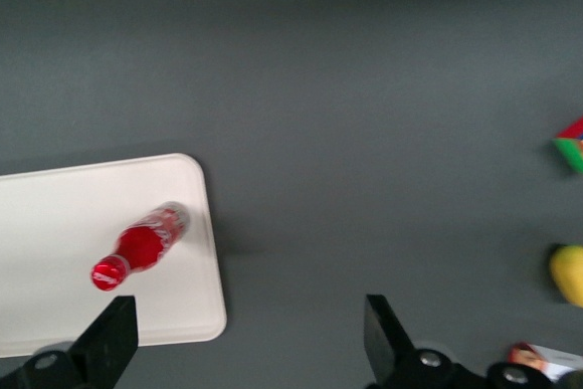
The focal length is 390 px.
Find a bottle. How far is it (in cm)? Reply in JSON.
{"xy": [141, 247], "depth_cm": 37.0}
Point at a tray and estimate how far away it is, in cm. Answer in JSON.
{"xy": [26, 249], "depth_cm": 51.1}
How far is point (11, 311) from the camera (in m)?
0.525
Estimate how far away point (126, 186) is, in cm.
49.2
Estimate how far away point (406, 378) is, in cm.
8.8
